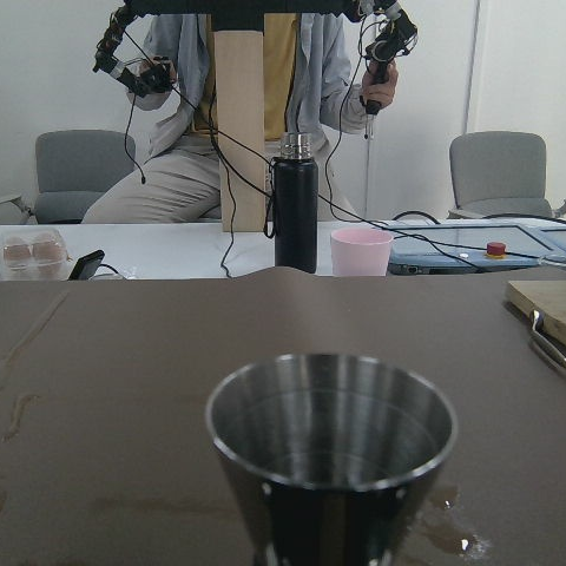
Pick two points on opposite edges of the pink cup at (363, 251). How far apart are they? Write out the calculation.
True size ~ 6.8 cm
Edges: (331, 251), (389, 251)
Size in the image = 389 - 331 = 58 px
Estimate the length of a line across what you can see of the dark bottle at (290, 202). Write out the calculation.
True size ~ 7.1 cm
Edges: (272, 202), (317, 202)
Size in the image = 317 - 272 = 45 px
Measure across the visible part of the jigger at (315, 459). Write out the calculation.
True size ~ 7.4 cm
Edges: (221, 459), (443, 459)
Size in the image = 443 - 221 = 222 px
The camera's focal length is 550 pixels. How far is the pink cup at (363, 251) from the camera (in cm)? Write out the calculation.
Depth = focal length * true size / size in the image = 550 * 6.8 / 58 = 64.5 cm
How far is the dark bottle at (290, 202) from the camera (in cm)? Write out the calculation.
Depth = focal length * true size / size in the image = 550 * 7.1 / 45 = 86.8 cm
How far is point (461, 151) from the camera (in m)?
2.00
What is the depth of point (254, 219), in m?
1.18
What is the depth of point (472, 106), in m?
2.41
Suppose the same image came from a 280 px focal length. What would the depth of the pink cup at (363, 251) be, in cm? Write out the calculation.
Depth = focal length * true size / size in the image = 280 * 6.8 / 58 = 32.8 cm
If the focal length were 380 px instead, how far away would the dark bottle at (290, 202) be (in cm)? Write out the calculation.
Depth = focal length * true size / size in the image = 380 * 7.1 / 45 = 60.0 cm
